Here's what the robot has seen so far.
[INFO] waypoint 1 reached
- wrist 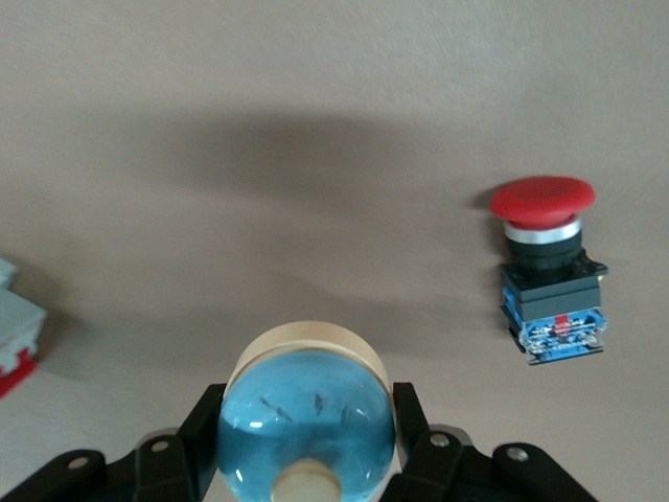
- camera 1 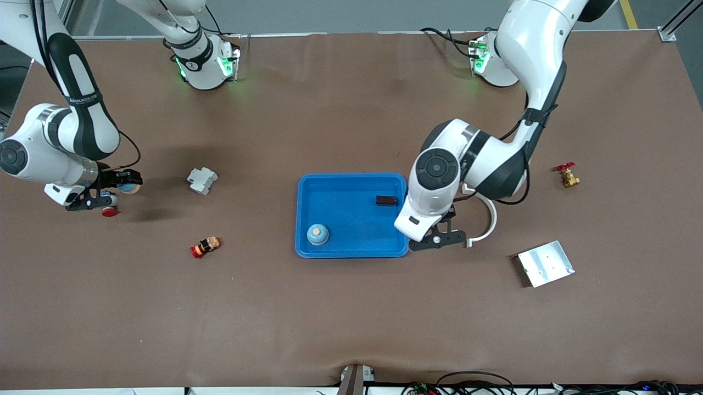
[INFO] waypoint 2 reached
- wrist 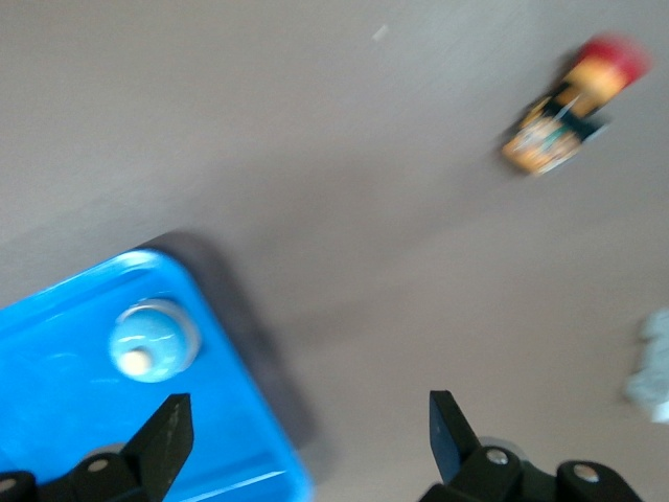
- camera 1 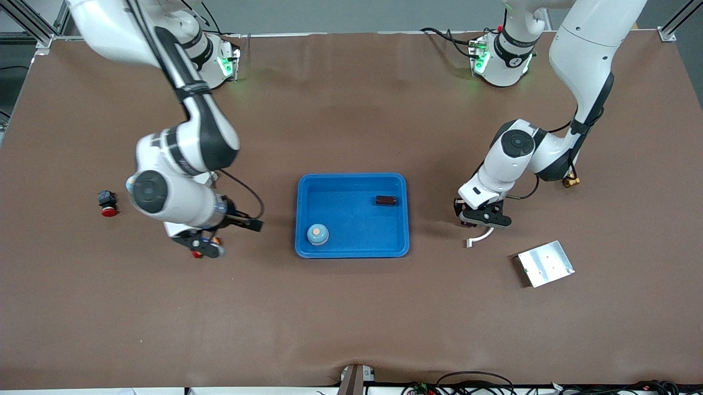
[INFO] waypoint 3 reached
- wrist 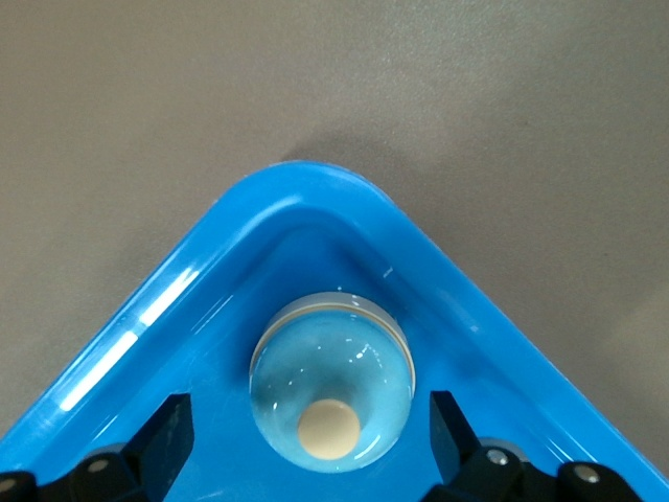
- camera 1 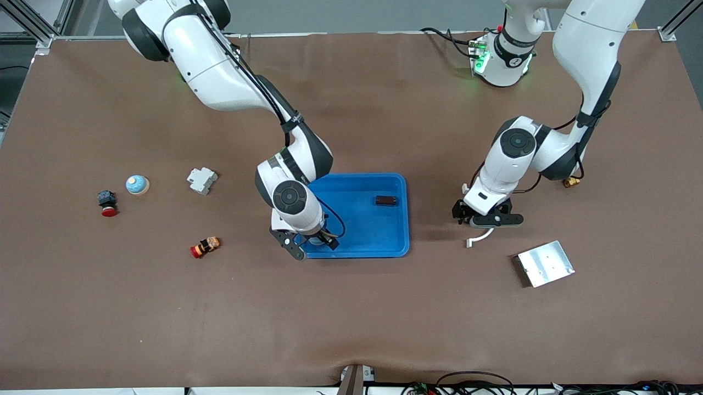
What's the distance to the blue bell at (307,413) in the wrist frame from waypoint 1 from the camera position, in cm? 11.6 centimetres.
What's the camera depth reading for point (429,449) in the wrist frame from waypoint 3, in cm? 17.4 centimetres.
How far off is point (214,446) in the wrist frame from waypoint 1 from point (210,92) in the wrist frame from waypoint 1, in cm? 13.9 centimetres.
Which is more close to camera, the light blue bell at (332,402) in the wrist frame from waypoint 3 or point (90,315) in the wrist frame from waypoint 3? The light blue bell at (332,402) in the wrist frame from waypoint 3.
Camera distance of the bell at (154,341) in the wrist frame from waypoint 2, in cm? 29.2 centimetres.
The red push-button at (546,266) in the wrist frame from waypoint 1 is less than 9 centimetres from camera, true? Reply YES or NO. NO.
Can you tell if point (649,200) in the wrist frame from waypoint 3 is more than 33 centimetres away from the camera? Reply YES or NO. NO.
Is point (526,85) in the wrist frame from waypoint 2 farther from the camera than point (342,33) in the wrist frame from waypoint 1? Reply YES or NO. YES.
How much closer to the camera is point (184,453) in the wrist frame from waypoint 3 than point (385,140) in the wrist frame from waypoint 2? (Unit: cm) 13.3 centimetres.
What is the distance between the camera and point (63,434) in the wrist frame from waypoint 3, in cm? 14.6 centimetres.
